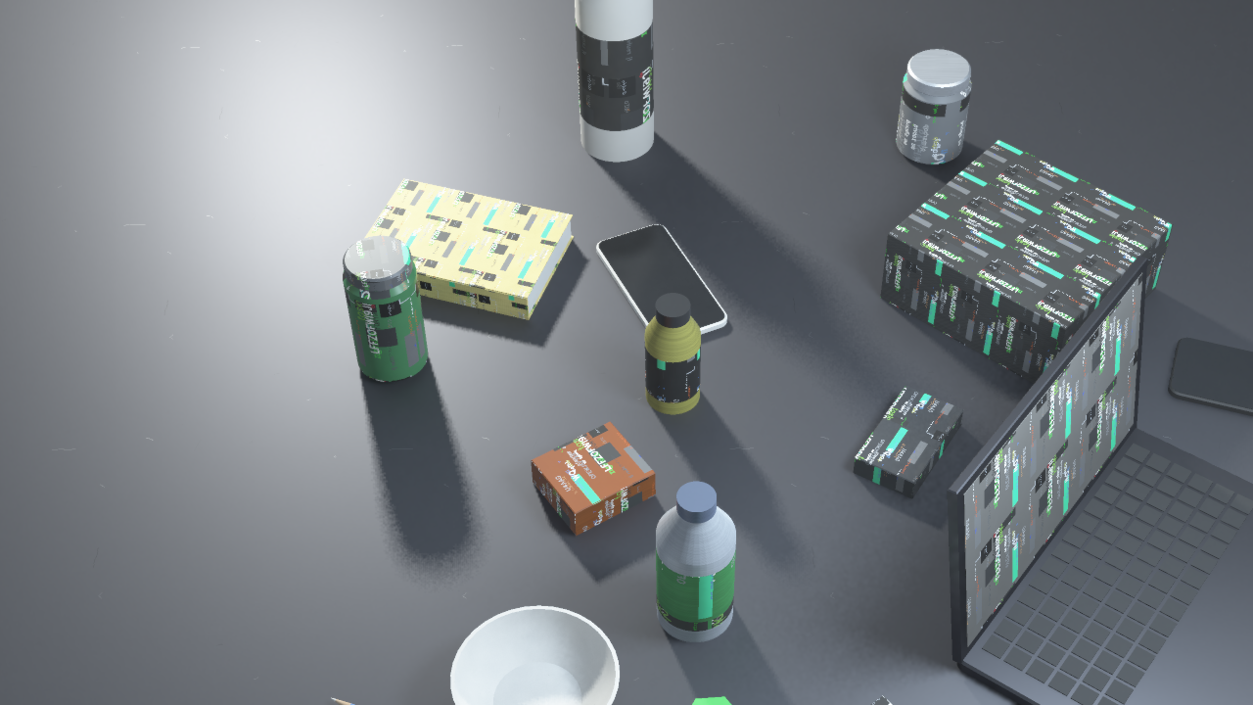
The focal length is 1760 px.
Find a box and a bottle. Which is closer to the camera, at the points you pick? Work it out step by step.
Box: pixel (1017, 257), depth ≈ 157.5 cm
Bottle: pixel (695, 566), depth ≈ 131.9 cm
Compare the depths: 131.9 < 157.5
Closer: bottle
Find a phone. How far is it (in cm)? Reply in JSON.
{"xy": [657, 273], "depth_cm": 167.6}
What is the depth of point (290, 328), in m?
1.644
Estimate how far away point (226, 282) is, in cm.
169.0
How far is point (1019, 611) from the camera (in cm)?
138.9
